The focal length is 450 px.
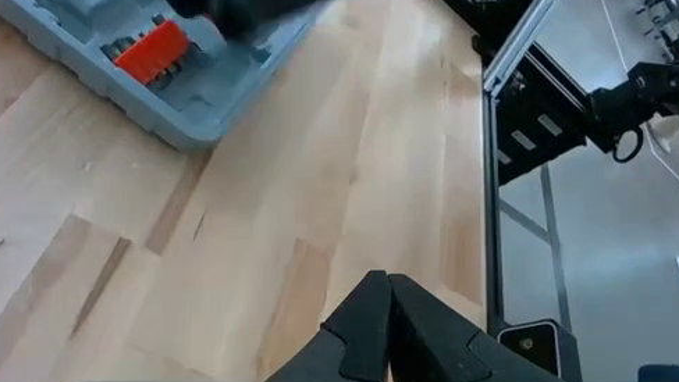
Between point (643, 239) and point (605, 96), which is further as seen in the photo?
point (643, 239)

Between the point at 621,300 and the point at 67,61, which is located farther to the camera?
the point at 621,300

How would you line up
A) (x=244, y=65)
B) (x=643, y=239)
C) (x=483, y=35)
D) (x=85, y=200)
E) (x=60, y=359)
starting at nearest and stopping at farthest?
1. (x=60, y=359)
2. (x=85, y=200)
3. (x=244, y=65)
4. (x=483, y=35)
5. (x=643, y=239)

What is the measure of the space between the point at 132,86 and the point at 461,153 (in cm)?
29.1

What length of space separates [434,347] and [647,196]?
12.233ft

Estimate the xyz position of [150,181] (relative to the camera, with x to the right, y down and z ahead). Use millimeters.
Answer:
(-93, -5, 223)

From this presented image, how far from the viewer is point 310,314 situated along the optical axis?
9.60 inches

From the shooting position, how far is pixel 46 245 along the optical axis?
183mm

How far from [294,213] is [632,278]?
269.3cm

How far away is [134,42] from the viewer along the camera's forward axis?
9.36 inches

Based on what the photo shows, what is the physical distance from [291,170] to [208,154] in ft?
0.177

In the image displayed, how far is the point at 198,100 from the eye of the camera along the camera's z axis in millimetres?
256

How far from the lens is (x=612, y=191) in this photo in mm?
2762

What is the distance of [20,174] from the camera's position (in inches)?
7.45

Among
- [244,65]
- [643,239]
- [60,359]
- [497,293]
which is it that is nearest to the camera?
[60,359]

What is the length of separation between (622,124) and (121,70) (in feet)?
2.178

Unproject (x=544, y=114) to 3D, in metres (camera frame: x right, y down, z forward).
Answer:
(0.289, -0.108, 0.636)

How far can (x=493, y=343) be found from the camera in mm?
67

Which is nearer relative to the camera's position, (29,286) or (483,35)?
(29,286)

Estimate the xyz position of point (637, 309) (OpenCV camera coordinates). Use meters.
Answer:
(1.531, 0.606, 2.257)

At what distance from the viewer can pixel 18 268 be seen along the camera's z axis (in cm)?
17.4

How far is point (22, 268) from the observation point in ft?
0.572

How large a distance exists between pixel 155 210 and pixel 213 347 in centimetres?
7.1
